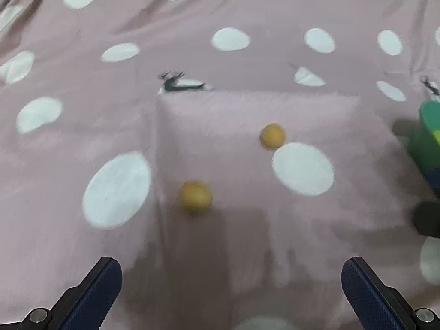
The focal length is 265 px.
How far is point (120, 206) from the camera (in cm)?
19.2
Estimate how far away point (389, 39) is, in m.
0.497
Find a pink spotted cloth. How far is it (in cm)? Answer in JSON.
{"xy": [235, 30], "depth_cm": 45.0}
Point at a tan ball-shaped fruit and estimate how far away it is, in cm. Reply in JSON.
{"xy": [195, 196], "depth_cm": 20.7}
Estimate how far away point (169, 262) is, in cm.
17.0
